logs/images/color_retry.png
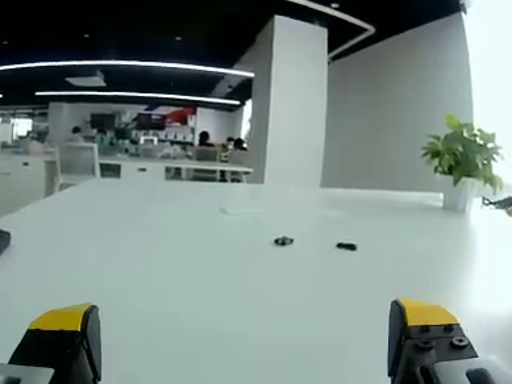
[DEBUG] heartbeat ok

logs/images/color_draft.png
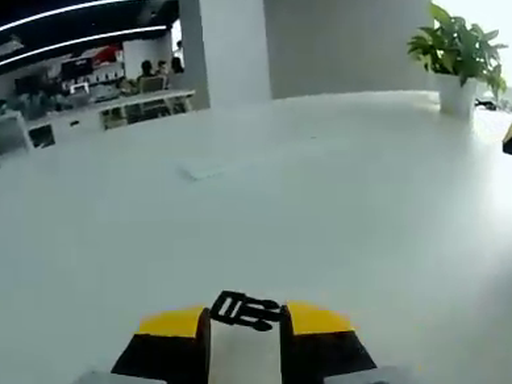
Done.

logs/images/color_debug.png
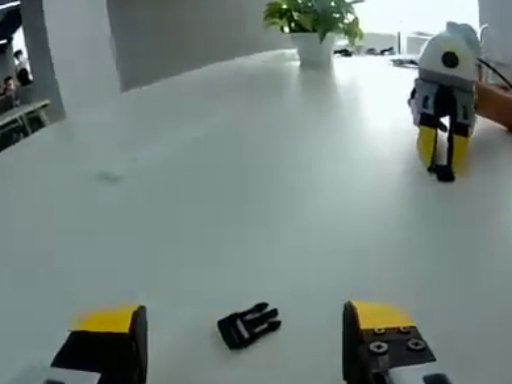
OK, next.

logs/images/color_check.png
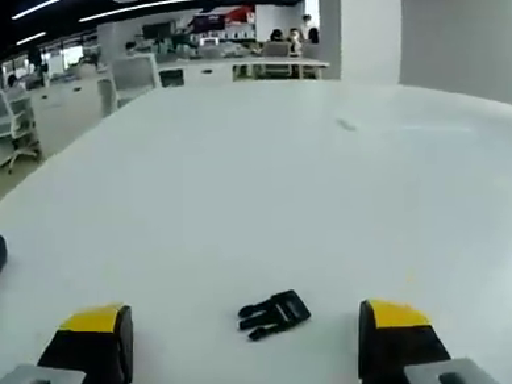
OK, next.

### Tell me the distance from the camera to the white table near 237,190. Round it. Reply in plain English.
Roughly 24 cm.

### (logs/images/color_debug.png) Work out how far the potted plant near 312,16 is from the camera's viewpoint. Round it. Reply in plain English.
About 79 cm.

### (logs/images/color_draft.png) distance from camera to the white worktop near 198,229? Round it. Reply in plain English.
About 24 cm from the camera.

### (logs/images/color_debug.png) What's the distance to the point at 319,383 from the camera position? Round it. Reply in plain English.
The point at 319,383 sits about 11 cm away.

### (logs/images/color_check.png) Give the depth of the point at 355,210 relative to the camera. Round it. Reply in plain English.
Maybe 21 cm.

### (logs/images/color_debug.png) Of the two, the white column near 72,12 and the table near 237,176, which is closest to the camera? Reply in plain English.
That would be the table.

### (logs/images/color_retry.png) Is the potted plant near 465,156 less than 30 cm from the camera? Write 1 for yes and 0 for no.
0

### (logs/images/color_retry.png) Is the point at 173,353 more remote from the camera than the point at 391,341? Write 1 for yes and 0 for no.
1

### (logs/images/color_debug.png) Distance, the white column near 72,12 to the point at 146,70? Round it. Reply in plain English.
Around 134 cm, point to point.

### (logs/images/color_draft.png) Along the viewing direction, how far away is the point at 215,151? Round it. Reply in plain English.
It's about 45 cm away.

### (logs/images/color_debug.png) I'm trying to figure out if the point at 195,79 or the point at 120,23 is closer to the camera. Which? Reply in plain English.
It looks like the point at 195,79 is nearer.

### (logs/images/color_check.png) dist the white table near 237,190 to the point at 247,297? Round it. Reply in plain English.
Around 12 cm, point to point.

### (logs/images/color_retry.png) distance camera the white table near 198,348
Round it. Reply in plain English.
Roughly 17 cm.

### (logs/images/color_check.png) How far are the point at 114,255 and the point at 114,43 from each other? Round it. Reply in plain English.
My estimate is 598 cm.

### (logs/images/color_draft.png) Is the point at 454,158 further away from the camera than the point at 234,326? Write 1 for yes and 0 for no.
1

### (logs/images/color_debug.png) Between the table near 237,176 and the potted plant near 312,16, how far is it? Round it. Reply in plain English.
About 79 cm.

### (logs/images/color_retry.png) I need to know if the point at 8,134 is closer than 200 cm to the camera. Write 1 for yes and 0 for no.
0

